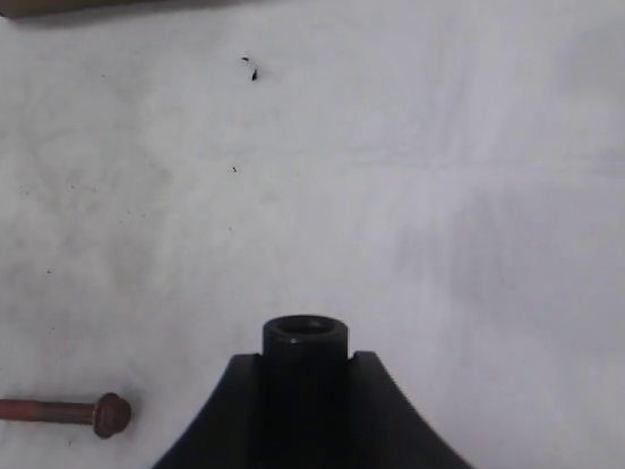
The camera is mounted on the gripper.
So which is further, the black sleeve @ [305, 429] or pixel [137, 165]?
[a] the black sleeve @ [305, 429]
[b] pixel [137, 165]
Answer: b
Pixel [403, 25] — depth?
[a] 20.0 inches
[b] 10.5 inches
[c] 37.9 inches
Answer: b
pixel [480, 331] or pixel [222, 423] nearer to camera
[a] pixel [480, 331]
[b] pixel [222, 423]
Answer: b
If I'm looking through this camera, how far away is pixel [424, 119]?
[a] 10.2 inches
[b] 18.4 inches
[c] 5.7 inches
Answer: a
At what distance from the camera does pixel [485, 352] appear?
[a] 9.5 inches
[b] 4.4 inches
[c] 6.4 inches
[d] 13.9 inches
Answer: a
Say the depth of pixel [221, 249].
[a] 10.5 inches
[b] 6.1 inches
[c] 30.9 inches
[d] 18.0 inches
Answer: a
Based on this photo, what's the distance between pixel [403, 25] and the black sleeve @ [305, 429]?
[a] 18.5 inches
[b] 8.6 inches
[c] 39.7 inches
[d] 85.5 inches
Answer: b
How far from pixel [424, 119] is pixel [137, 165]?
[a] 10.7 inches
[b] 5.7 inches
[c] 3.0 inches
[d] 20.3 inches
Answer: b
